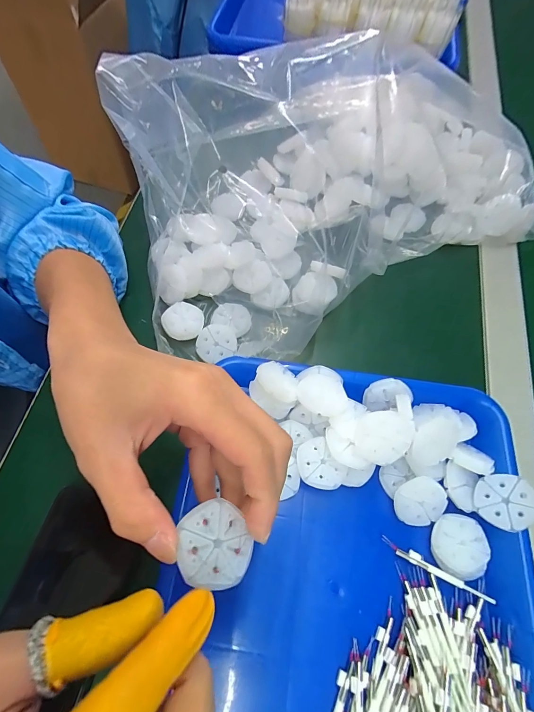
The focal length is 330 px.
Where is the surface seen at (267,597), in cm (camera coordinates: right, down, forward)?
(0.0, 17.2, 21.9)

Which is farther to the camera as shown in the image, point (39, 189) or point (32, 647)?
point (39, 189)

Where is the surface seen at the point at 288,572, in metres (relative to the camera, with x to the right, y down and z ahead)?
(0.015, 0.160, 0.229)

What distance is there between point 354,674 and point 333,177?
455mm

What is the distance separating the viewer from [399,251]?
14.84 inches

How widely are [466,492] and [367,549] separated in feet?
0.284

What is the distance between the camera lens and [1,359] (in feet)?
0.798

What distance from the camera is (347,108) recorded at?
0.401 m

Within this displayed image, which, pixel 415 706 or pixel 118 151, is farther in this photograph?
pixel 118 151

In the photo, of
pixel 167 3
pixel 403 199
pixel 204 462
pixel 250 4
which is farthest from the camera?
pixel 167 3

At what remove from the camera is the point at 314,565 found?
23.3cm

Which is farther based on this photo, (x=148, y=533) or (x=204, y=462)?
(x=204, y=462)

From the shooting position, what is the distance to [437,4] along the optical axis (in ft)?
1.507

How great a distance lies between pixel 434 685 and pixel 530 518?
0.124 metres

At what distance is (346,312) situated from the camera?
0.348m

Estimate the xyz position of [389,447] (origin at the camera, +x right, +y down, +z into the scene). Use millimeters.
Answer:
(86, 66, 234)

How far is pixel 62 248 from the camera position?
0.898ft

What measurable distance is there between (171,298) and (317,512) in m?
0.235

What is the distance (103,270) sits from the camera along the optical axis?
0.965 feet

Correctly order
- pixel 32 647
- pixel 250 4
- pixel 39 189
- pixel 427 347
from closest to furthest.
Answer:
pixel 32 647
pixel 39 189
pixel 427 347
pixel 250 4

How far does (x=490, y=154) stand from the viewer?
0.392 m

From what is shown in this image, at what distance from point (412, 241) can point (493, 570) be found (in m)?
0.318

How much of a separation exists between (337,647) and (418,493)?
120mm
